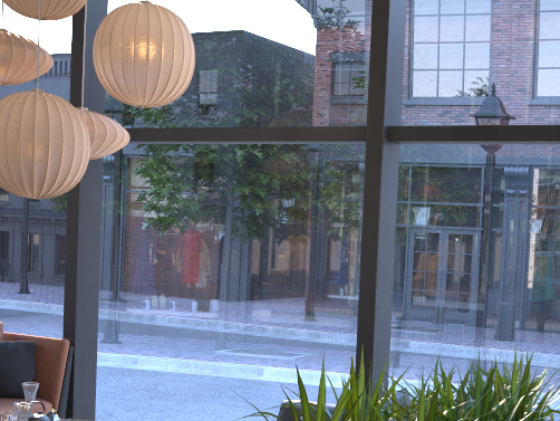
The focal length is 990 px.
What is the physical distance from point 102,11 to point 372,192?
2.29 metres

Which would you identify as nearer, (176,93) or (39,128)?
(39,128)

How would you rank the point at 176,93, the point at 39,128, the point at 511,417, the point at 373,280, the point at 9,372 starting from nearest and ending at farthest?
1. the point at 511,417
2. the point at 39,128
3. the point at 176,93
4. the point at 373,280
5. the point at 9,372

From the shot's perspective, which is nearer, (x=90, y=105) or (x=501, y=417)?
(x=501, y=417)

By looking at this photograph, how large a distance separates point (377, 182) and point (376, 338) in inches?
32.0

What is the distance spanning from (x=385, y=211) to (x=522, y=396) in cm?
162

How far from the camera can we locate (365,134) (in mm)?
5228

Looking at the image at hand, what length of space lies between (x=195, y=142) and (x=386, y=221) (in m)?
1.34

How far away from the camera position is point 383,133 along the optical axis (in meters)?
5.12

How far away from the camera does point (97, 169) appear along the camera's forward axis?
636 cm

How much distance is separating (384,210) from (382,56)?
0.79 meters

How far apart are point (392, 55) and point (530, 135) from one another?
0.88 meters

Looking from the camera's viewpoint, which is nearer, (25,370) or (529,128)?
(529,128)

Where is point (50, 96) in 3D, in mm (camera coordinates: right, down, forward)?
(-999, -493, 4513)

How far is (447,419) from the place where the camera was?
3511 mm

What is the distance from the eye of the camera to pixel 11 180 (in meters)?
4.44

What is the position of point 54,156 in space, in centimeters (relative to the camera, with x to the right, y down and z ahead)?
(-97, -23, 441)

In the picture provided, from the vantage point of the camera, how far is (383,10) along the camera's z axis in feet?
16.9

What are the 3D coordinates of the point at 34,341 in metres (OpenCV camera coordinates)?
(-1.51, 0.81, 6.24)

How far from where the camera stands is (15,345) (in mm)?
6113

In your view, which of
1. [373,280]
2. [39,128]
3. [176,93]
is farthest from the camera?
[373,280]

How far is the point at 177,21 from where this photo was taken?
4.68m

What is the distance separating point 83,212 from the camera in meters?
6.26
